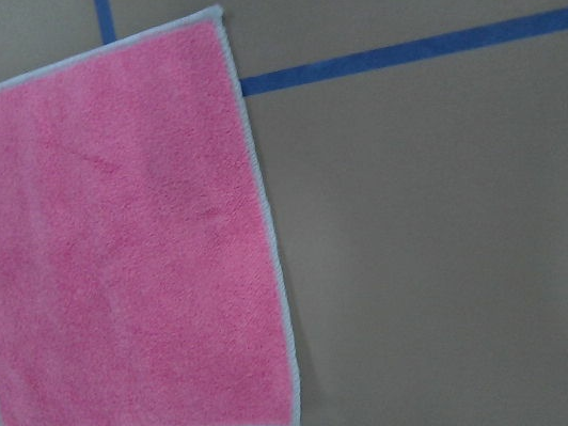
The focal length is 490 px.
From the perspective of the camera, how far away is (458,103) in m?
0.24

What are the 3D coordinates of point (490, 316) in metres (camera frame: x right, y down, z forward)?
(0.105, 0.052, 0.245)

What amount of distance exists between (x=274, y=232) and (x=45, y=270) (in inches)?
6.40

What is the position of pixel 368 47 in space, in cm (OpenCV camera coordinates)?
(4.3, -8.5, 25.2)

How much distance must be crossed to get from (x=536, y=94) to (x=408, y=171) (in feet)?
0.23

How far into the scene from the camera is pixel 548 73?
0.741 ft

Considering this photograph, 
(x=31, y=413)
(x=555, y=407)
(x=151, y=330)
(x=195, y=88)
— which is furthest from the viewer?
(x=31, y=413)

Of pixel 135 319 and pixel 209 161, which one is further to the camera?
pixel 135 319

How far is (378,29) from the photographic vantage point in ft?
0.82

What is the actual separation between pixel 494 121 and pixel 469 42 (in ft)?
0.13

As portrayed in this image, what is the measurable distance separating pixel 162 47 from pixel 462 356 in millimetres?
239

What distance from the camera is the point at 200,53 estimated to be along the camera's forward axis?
0.925 feet

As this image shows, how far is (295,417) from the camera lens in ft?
0.93

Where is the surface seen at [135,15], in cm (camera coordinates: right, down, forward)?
(-8.7, -11.6, 29.4)

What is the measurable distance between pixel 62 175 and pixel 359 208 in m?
0.19

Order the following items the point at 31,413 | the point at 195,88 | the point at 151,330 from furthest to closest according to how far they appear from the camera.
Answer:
the point at 31,413, the point at 151,330, the point at 195,88

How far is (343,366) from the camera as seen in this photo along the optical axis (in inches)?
10.76

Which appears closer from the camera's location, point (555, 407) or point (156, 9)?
point (555, 407)

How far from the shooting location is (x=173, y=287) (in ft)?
0.98

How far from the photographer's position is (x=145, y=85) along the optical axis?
29.5cm

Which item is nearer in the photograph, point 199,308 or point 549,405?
point 549,405

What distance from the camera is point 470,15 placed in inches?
9.24

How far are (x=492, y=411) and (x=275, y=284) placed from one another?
0.432 ft
